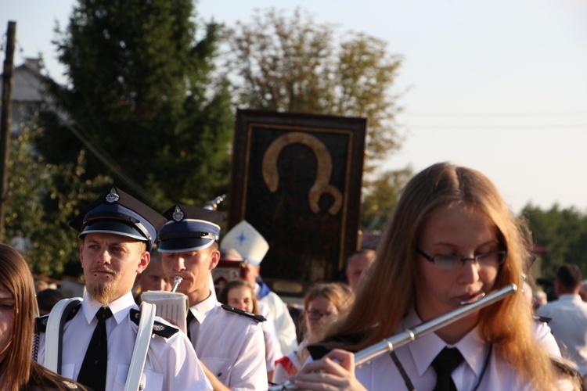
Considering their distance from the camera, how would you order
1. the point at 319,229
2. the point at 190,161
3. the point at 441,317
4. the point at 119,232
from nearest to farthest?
the point at 441,317 → the point at 119,232 → the point at 319,229 → the point at 190,161

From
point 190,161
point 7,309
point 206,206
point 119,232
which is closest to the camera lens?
point 7,309

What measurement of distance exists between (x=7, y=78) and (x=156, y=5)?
25049 mm

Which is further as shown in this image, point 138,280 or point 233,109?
point 233,109

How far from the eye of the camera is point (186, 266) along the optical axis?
304 inches

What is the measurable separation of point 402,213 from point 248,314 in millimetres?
3391

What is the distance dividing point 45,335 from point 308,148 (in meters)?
21.2

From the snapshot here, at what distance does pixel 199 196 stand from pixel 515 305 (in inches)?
1999

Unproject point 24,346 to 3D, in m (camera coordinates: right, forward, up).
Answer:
(-0.88, 5.00, -0.50)

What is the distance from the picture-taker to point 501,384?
422 centimetres

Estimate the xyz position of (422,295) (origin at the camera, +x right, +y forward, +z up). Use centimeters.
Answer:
(37, 436, -29)

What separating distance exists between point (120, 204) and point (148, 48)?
47.5 meters

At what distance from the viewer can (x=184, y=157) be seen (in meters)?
53.8

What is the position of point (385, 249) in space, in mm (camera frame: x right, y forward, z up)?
(267, 4400, -158)

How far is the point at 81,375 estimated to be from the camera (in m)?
5.75

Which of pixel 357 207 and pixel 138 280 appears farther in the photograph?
pixel 357 207

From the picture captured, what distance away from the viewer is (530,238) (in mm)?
4907

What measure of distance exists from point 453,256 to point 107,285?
7.14ft

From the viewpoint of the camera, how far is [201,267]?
7.78 m

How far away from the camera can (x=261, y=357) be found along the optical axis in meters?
7.53

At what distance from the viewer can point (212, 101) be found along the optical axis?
2164 inches

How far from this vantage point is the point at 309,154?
27029 mm
